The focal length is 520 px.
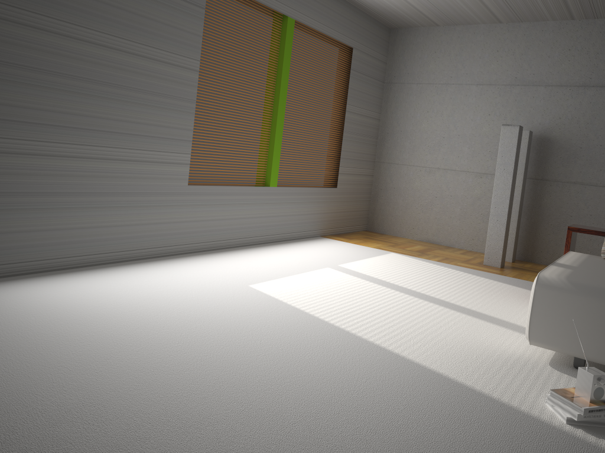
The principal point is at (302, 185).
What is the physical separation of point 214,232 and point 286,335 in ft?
7.83

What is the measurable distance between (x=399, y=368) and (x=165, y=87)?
10.1 feet

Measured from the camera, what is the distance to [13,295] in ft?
10.7

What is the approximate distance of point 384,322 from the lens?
11.7ft

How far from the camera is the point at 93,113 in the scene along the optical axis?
13.2ft

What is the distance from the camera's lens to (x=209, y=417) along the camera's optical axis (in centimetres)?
207

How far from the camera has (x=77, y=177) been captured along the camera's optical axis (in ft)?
13.0

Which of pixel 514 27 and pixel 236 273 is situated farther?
pixel 514 27

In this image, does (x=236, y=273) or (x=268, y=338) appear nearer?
(x=268, y=338)

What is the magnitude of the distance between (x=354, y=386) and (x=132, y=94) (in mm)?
2968

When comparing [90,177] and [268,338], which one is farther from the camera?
[90,177]

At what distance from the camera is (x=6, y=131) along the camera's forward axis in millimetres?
3499

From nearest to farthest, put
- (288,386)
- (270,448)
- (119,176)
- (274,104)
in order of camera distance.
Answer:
(270,448) < (288,386) < (119,176) < (274,104)

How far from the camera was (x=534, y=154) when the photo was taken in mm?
6838

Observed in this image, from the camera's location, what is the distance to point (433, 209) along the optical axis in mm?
7585

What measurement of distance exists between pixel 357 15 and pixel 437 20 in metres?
1.15

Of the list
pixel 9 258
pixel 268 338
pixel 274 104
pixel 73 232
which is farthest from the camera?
pixel 274 104

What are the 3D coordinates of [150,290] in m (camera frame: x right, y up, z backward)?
(-1.07, -0.75, -3.70)

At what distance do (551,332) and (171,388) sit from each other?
218cm

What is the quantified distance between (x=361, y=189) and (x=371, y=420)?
5.78 meters

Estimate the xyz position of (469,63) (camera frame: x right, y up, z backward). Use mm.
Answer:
(2348, 1704, -7321)

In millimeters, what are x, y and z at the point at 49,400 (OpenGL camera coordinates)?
(-998, -852, -2063)

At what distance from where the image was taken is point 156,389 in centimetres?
225
